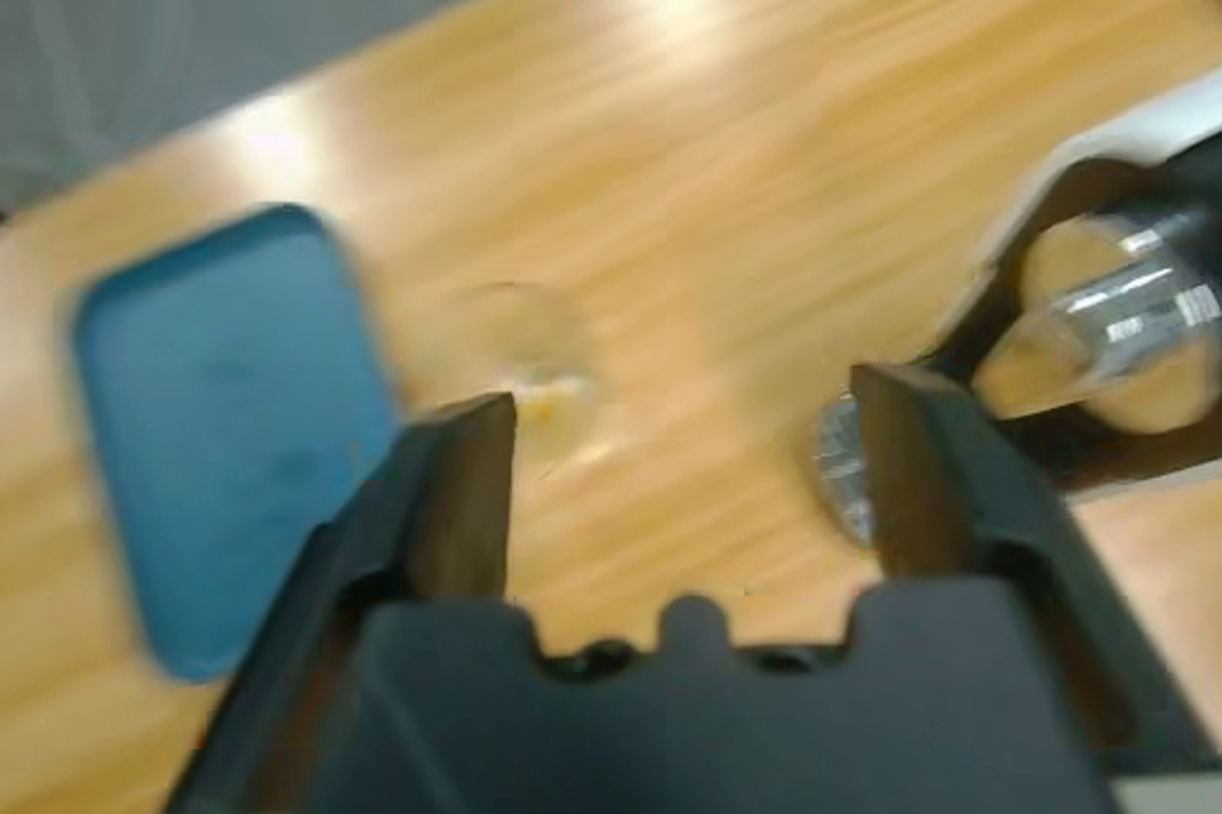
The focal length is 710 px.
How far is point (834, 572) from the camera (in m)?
0.352
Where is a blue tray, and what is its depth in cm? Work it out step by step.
Location: (238, 392)
Edge pixels: (105, 478), (393, 403)
Size in the image = √((393 - 105)² + (478 - 403)²) = 298 px
Real size ≈ 16.0 cm
Distance = focal length × real size / size in the image = 710 × 16.0 / 298 = 38.1 cm
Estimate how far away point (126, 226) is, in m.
0.413
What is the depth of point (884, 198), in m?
0.386
